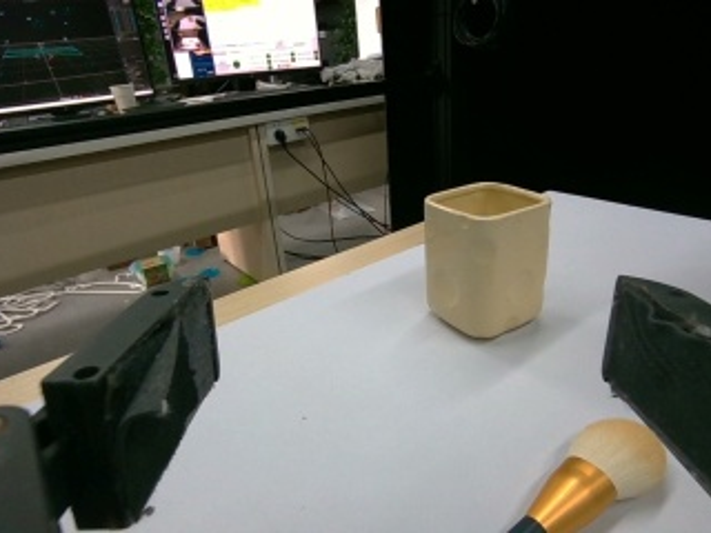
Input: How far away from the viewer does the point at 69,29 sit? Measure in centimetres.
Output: 160.7 centimetres.
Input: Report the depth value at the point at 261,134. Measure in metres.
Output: Its depth is about 1.648 metres.
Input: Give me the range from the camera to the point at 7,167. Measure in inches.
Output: I'd estimate 50.4 inches.
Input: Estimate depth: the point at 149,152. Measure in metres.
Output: The depth is 1.491 metres.
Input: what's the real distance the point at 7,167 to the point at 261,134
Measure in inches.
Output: That's roughly 28.2 inches.
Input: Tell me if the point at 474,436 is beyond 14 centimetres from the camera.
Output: yes
